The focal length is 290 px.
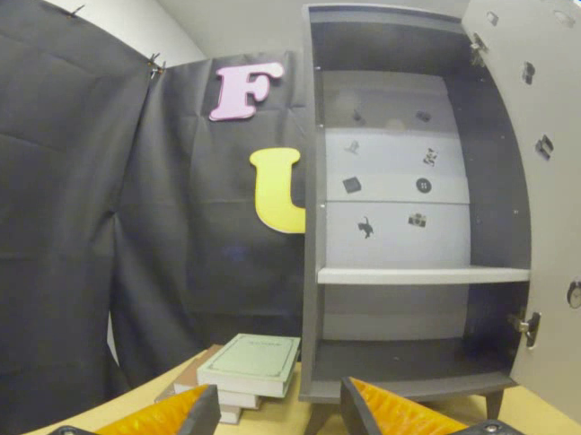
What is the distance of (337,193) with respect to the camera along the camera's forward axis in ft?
2.268

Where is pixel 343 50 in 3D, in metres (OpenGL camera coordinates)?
(0.141, 0.503, -0.628)

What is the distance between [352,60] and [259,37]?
211.1 cm

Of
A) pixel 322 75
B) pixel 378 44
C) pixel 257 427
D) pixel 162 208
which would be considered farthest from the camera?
pixel 162 208

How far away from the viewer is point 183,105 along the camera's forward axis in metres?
1.043

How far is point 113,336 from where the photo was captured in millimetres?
811

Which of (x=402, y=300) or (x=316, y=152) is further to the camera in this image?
(x=402, y=300)

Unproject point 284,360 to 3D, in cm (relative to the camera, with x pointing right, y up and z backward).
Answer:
(-1.1, -32.9, -51.8)

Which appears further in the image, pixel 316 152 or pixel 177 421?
pixel 316 152

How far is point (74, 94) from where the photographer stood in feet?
2.358

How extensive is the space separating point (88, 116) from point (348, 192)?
95.5 cm

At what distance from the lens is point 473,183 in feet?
1.956

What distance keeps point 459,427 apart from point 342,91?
2.781 ft

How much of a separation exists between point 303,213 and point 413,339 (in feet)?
1.668

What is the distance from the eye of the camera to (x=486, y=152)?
510mm

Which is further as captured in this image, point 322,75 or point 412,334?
point 322,75

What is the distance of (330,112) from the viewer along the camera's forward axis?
2.413 ft

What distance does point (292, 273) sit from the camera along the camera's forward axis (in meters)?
0.821

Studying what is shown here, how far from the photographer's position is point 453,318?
579mm

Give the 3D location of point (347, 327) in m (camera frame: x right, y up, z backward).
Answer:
(0.134, -0.289, -0.612)

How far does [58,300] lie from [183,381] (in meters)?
0.513

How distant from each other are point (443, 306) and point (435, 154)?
17.07 inches

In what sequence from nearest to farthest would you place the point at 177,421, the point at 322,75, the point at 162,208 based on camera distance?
the point at 177,421, the point at 322,75, the point at 162,208
